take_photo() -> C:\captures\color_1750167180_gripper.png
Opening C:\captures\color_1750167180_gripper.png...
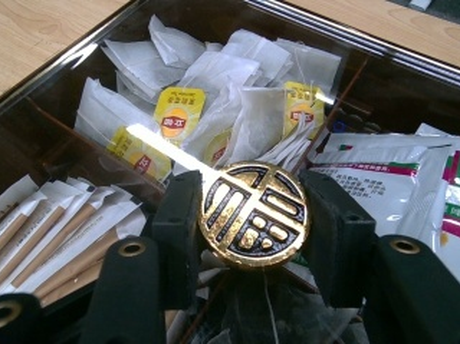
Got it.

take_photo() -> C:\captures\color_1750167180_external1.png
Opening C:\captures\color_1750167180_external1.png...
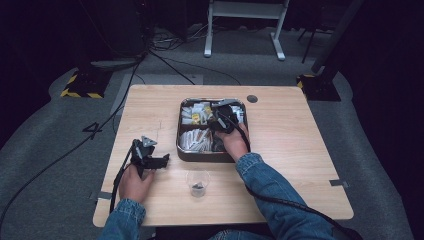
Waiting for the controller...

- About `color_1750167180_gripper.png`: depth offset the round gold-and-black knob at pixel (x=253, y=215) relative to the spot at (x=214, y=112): -5.8 centimeters
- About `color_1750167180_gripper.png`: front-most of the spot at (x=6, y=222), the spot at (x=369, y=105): the spot at (x=6, y=222)
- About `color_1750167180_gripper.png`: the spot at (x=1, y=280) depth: 12.5 centimeters
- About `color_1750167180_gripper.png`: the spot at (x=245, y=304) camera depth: 10.7 centimeters
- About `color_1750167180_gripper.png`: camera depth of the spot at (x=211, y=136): 14.1 centimeters
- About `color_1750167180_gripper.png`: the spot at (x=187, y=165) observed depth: 13.8 centimeters
